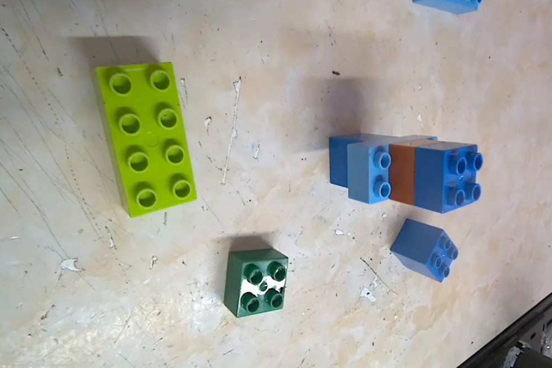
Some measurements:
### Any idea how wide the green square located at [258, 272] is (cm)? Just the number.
3.5

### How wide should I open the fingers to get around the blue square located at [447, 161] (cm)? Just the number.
3.5

